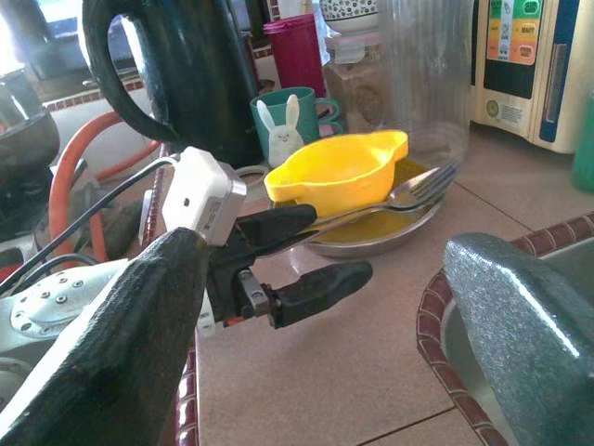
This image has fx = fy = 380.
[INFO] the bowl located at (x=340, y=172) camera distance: 39.0 centimeters
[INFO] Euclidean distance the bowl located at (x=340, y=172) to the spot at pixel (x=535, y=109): 20.4 centimeters
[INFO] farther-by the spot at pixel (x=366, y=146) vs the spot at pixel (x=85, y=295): 17.6 centimeters
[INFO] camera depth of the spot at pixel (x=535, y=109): 37.0 centimeters
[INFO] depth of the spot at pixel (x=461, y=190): 38.0 centimeters
